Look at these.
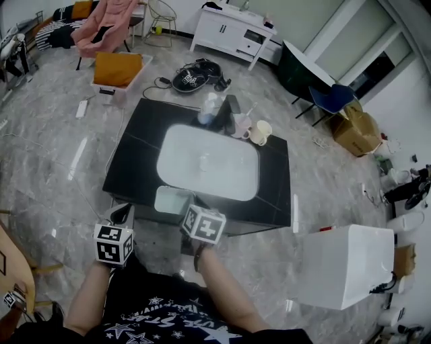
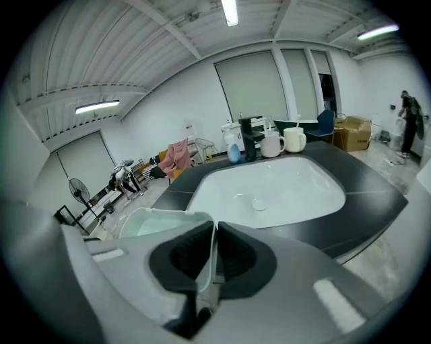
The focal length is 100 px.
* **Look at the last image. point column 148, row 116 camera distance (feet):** 9.2
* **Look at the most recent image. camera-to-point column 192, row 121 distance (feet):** 8.8
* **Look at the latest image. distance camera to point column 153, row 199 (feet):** 6.5
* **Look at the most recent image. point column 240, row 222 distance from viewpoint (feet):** 1.1
